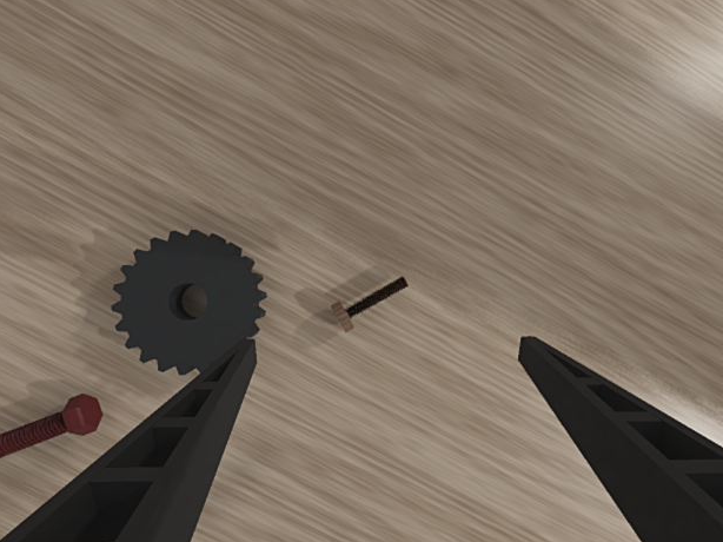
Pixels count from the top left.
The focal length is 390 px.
Depth of the gear @ (166,289) from the viewer? Roughly is fine. Don't use digits. Answer: one hundred thirty-seven millimetres
Compute the depth of the bolt @ (366,302) in camera coordinates. Roughly is fine. Don't use digits. Answer: one hundred forty-nine millimetres
I want to know how far the gear @ (166,289) is from the bolt @ (366,302). Roughly is fine. Don't use digits. Answer: seventy-three millimetres
So how far away from us is the surface at (459,407) in this picture? Roughly is fine. Don't use digits. Answer: one hundred fifty-nine millimetres
Quick one: depth of the surface at (213,144)? Roughly is fine. Don't use digits. Answer: one hundred fifty-four millimetres
